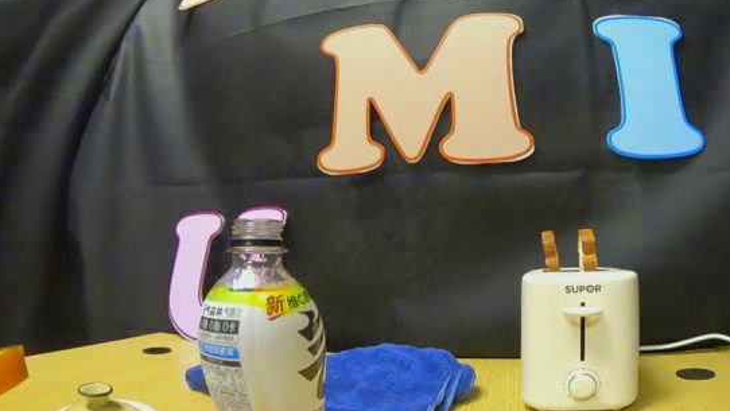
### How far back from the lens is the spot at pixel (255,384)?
It's roughly 18.4 cm from the lens.

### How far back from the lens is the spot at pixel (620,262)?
It's roughly 60.1 cm from the lens.

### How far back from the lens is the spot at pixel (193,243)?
It's roughly 94.3 cm from the lens.

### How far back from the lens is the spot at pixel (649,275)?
It's roughly 57.5 cm from the lens.

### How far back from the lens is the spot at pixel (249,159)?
It's roughly 90.8 cm from the lens.

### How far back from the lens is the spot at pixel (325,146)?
It's roughly 83.3 cm from the lens.

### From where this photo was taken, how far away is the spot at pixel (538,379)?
It's 41.3 cm away.

